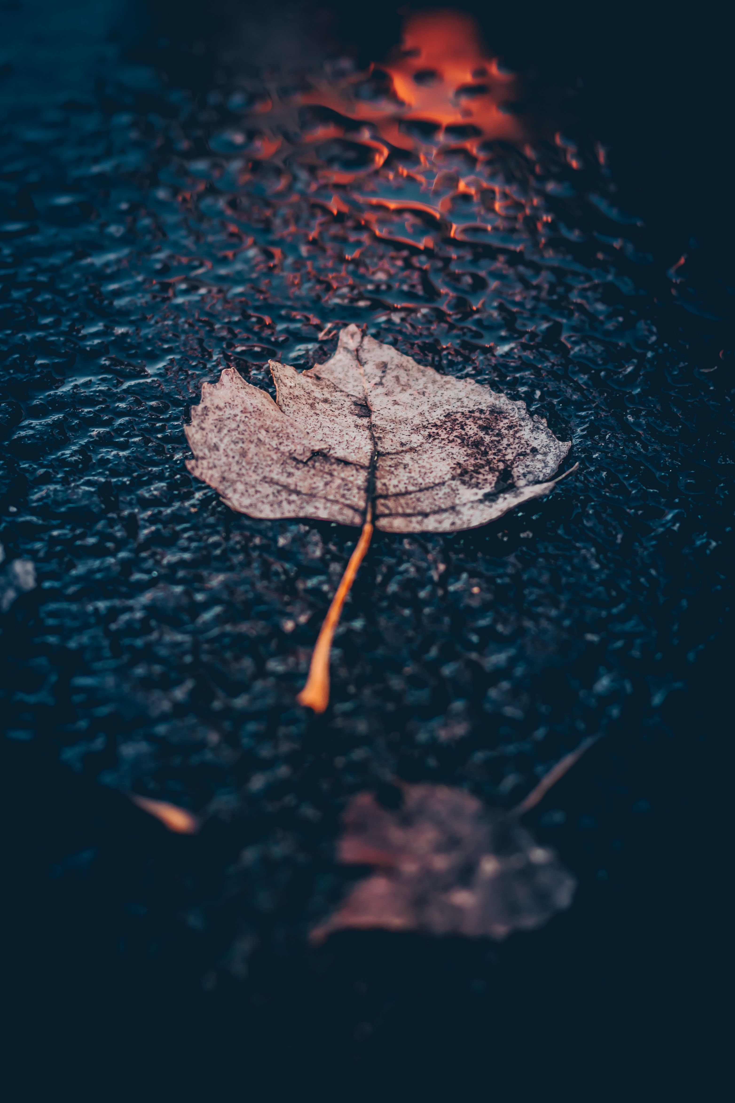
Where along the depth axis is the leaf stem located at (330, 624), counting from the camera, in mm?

Roughly 129 mm from the viewpoint.

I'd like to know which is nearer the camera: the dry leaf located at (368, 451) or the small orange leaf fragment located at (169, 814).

The small orange leaf fragment, it seems.

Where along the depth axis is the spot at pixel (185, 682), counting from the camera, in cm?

12.6 cm from the camera.

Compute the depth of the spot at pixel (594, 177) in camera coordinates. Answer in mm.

Looks like 209 mm.

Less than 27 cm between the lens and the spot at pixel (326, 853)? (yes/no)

yes

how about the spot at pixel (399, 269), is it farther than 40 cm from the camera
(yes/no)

no

